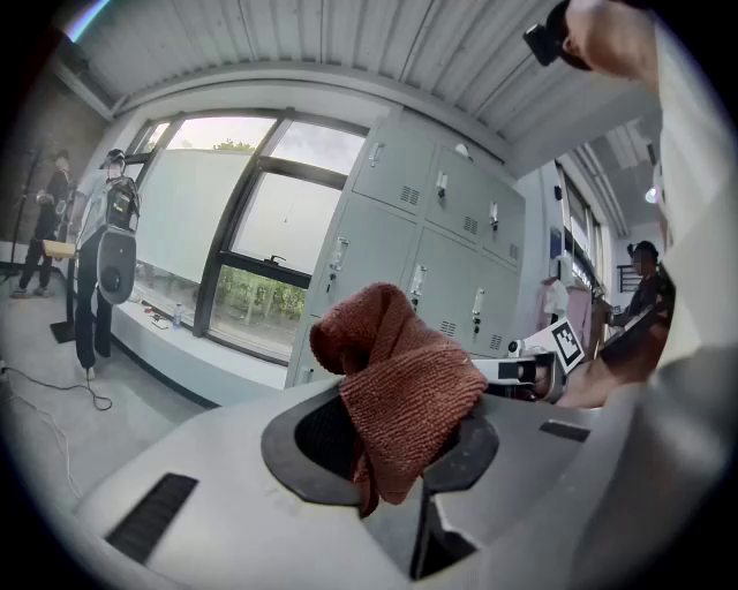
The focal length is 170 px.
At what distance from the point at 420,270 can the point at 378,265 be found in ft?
0.495

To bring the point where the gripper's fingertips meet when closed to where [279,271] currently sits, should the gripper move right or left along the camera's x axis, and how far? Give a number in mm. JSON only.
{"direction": "left", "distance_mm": 655}

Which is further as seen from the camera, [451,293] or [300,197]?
[300,197]

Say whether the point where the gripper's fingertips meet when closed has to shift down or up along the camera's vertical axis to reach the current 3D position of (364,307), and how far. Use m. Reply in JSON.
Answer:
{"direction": "up", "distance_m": 0.046}

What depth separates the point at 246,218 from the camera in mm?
1115

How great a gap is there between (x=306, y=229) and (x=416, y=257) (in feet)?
3.009

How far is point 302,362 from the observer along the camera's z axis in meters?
0.533

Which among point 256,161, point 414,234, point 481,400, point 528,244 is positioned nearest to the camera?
point 481,400

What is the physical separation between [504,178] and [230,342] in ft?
9.149

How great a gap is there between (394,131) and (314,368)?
973mm

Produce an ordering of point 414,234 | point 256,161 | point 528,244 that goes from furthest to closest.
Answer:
point 528,244, point 256,161, point 414,234

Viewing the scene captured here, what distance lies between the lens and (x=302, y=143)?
116.6 centimetres

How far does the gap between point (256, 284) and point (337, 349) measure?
136.0 centimetres

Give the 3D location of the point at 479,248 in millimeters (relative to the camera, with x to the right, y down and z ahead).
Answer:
(446, -185, 643)

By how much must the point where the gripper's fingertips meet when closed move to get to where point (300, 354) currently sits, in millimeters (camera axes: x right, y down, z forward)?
(-241, 149, 422)

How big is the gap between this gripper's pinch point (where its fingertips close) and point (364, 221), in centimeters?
53.8

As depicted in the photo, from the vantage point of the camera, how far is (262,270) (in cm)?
112.6

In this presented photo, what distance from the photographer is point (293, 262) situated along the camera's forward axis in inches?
46.04

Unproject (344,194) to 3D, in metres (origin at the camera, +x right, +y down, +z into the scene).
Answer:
(-0.092, -0.339, 0.546)

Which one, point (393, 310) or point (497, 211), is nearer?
point (393, 310)

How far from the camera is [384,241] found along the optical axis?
0.573m

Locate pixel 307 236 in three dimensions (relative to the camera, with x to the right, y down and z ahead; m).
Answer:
(-0.458, -0.404, 1.175)

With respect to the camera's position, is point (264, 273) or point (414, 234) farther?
point (264, 273)

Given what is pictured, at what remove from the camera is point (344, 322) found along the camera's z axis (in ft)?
0.273

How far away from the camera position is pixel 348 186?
0.547m

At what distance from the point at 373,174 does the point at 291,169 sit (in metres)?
0.992

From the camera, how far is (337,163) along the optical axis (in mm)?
1214
